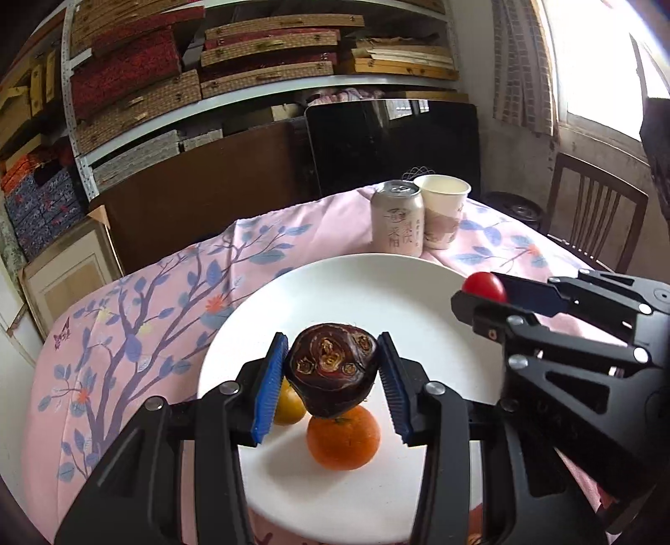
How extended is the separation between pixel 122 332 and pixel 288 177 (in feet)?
2.752

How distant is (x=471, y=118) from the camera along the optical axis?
3.360 ft

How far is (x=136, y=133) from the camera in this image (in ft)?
2.073

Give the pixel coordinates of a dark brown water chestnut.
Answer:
[333,372]

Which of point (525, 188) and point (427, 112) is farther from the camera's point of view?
point (525, 188)

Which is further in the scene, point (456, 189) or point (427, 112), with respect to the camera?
point (427, 112)

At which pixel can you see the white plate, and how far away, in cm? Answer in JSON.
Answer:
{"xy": [376, 293], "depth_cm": 25.9}

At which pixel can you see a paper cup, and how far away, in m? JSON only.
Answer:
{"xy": [444, 209], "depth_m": 0.279}

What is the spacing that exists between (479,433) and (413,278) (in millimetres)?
200

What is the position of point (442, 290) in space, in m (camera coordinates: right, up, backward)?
(0.107, -0.013, -0.233)

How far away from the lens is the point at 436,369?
7.35 inches

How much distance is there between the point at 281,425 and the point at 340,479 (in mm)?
58

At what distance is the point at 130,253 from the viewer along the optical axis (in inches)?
31.10

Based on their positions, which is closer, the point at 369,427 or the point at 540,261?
the point at 369,427

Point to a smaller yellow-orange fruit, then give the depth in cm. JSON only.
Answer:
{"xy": [289, 404], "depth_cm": 15.1}

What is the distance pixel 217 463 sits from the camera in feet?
0.150

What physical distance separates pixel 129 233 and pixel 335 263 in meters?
0.943

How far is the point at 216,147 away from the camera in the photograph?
0.796 m

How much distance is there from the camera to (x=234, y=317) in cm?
22.0

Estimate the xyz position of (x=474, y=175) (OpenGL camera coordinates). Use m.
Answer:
(0.795, 0.560, -1.195)

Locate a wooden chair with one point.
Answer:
(594, 209)

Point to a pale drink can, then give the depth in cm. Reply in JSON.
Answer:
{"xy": [397, 222], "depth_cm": 27.2}

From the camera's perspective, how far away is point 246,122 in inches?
34.92
